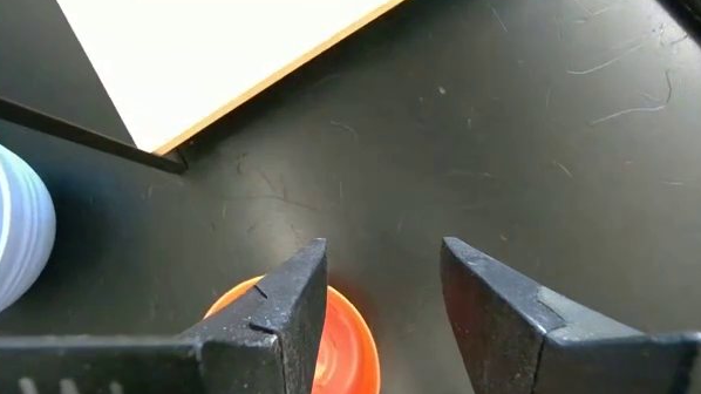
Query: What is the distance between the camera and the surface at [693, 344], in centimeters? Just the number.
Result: 3.7
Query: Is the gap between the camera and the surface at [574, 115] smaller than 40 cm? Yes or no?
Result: Yes
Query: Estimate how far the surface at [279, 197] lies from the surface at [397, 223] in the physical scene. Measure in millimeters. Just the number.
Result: 93
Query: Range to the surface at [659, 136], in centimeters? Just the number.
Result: 27.7
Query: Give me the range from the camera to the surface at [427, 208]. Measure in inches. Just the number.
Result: 11.2
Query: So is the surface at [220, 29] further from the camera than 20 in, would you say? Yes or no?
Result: No
